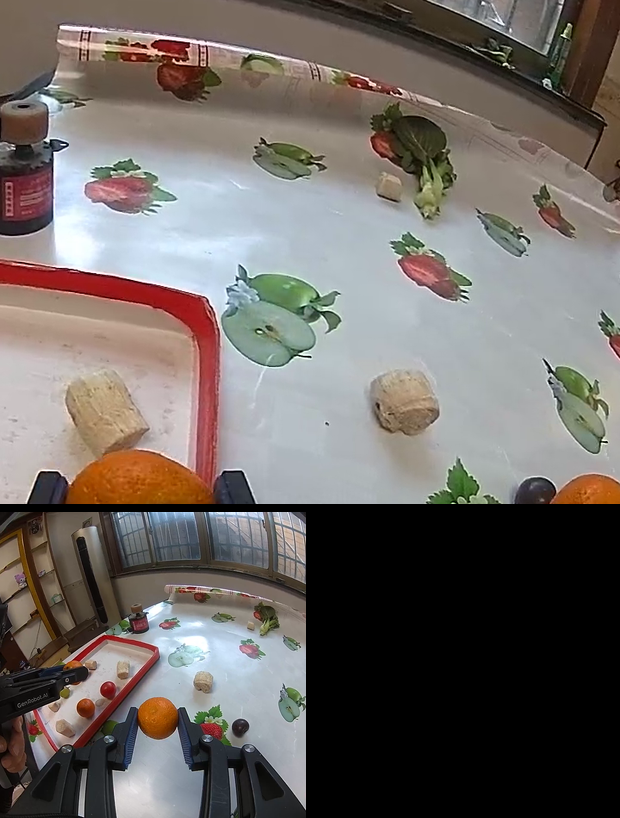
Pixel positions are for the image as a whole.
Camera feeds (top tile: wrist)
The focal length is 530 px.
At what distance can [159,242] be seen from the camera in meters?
0.372

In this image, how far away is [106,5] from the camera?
119.9 centimetres

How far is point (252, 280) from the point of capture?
0.368 m

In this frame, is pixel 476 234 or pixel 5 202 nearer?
pixel 5 202

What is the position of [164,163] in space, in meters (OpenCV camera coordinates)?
(-0.130, -0.084, 0.477)

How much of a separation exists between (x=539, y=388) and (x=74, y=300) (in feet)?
1.127

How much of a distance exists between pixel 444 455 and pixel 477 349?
119 millimetres

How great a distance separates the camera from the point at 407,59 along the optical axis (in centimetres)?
133.6

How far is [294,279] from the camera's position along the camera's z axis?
38.4 centimetres

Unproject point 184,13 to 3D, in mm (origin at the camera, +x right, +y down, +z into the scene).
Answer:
(-271, -615, 1237)

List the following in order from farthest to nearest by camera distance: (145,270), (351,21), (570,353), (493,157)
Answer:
(351,21)
(493,157)
(570,353)
(145,270)

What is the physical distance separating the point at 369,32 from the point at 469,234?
91.3 cm

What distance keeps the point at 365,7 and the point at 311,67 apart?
0.828 meters

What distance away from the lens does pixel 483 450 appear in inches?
12.15

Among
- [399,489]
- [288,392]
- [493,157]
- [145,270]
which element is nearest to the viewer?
[399,489]

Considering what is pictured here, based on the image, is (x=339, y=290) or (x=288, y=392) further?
(x=339, y=290)

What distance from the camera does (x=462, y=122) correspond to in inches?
26.13

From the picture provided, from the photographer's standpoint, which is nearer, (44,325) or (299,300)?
(44,325)

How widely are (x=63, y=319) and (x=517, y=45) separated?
4.891 feet

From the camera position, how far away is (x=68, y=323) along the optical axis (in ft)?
0.896

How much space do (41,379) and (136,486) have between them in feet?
0.570

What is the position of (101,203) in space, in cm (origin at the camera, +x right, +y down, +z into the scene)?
(-16.0, -4.2, 39.3)

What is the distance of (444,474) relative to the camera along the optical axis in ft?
0.928
